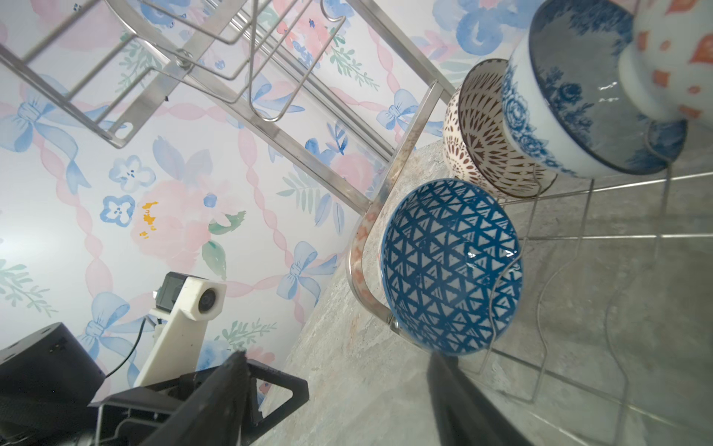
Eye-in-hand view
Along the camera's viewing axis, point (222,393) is 3.0 inches out.
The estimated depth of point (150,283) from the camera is 20.7 inches.
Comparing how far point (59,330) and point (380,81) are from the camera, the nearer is point (59,330).
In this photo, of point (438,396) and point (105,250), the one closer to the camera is point (438,396).
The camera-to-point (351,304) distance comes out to 18.4 inches.
